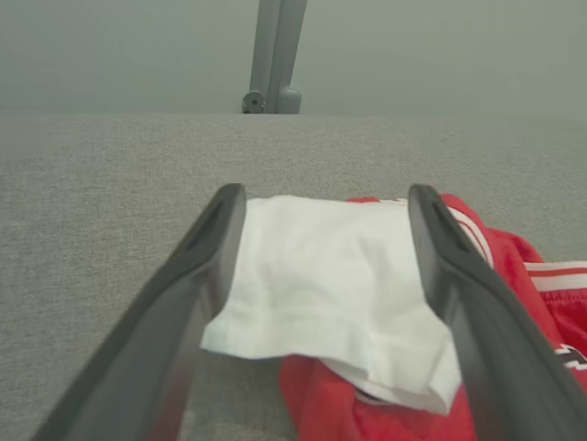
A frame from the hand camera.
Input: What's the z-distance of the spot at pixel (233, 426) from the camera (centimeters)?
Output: That's 16.0 cm.
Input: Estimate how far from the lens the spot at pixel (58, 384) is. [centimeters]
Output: Maybe 16.0 cm.
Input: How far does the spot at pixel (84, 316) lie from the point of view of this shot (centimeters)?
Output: About 17.8 cm.
